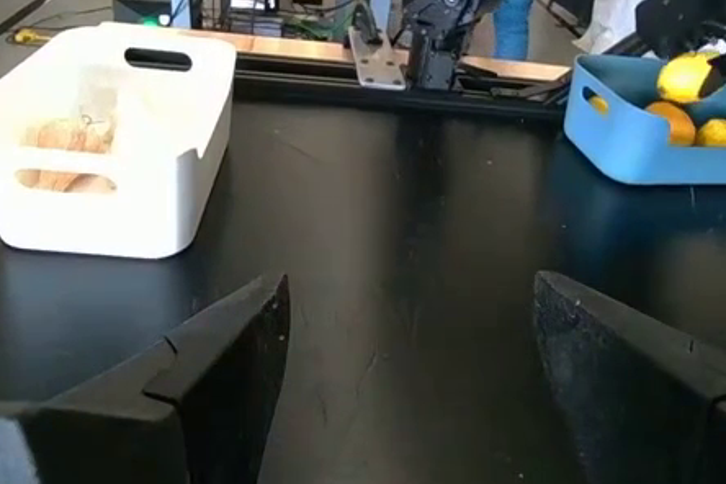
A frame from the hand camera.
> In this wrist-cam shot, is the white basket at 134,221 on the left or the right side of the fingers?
left
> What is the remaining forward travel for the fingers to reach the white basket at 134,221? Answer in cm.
21 cm ahead.
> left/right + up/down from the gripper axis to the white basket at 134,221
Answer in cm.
You'd move 16 cm left and 6 cm down.
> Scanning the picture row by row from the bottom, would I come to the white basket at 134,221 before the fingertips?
No.
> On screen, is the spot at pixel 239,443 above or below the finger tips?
The spot at pixel 239,443 appears below the finger tips in the image.
